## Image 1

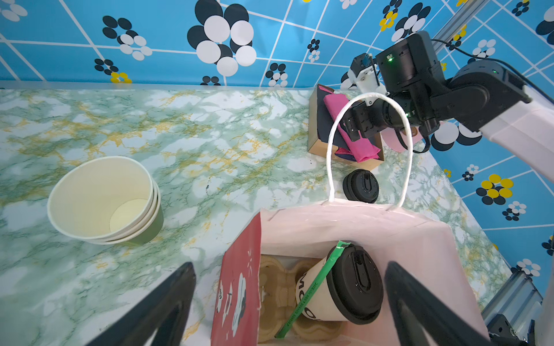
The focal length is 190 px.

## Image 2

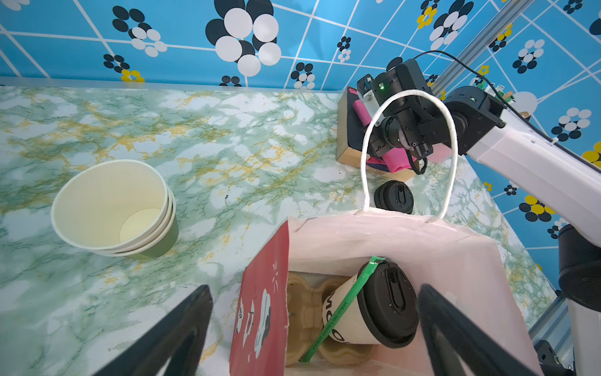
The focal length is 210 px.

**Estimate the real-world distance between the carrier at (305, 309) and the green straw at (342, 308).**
Roughly 0.094m

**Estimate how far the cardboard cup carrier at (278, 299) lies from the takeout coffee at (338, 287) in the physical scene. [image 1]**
Roughly 0.123m

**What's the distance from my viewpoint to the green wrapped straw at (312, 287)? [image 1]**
Roughly 0.250m

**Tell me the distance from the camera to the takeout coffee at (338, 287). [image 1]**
Roughly 0.237m

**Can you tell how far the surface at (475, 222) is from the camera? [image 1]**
Roughly 0.631m

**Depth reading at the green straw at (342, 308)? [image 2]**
Roughly 0.246m

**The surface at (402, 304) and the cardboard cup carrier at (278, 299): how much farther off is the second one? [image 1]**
Roughly 0.229m

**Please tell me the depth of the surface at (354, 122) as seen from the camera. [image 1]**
Roughly 0.404m

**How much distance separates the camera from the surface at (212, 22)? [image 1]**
Roughly 0.419m

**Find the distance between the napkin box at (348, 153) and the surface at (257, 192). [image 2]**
Roughly 0.219m

